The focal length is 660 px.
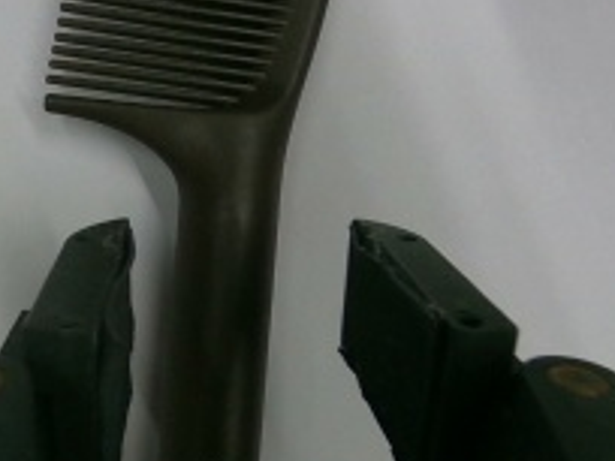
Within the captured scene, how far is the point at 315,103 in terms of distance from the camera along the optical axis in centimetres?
13.8

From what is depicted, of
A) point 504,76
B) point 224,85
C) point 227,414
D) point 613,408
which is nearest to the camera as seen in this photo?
point 613,408

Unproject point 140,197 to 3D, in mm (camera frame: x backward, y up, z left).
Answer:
(-125, 6, 33)

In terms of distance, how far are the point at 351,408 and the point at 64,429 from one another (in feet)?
0.29

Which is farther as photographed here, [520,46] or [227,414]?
[520,46]

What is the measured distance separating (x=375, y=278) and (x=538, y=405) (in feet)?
0.08

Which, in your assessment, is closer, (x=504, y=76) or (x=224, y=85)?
(x=224, y=85)

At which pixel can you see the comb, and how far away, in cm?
[221, 146], 11.8 cm

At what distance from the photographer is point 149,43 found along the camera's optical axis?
0.12 m

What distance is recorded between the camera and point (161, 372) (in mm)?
128

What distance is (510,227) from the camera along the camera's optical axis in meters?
0.16

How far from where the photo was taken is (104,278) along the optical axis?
0.08m

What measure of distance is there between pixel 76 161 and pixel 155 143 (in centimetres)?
1.7

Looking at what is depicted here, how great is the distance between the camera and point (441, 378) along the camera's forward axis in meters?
0.07

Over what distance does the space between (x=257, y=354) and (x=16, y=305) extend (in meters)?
0.05

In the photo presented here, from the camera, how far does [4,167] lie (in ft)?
0.38

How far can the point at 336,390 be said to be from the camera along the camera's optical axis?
0.472ft

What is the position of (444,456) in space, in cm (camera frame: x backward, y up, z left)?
(-7.4, -2.4, -1.4)
